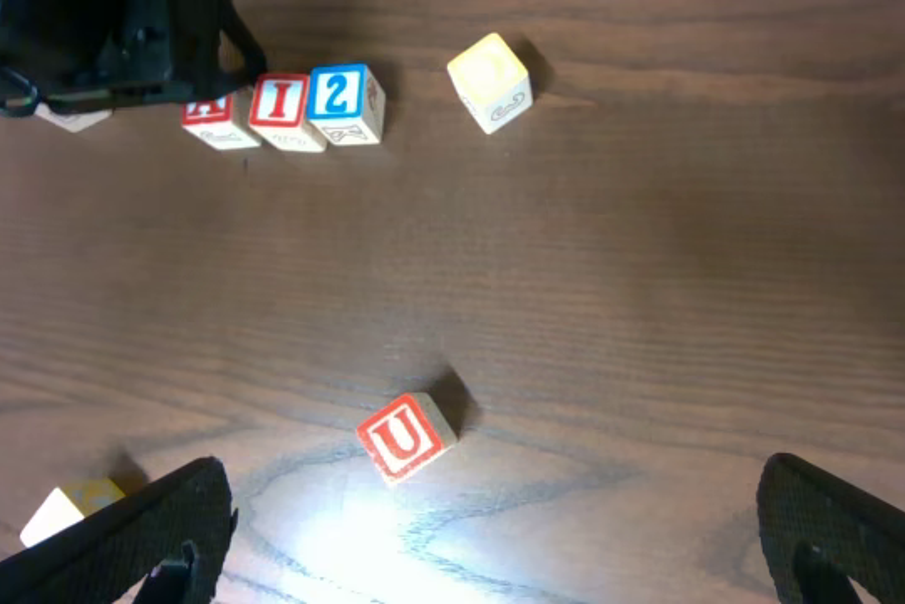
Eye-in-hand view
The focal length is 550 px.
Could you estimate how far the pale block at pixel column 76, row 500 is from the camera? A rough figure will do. 27 centimetres
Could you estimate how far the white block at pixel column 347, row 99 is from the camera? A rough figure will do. 27 centimetres
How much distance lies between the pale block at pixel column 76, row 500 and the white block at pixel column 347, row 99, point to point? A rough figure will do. 24 centimetres
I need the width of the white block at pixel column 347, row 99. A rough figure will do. 4 centimetres
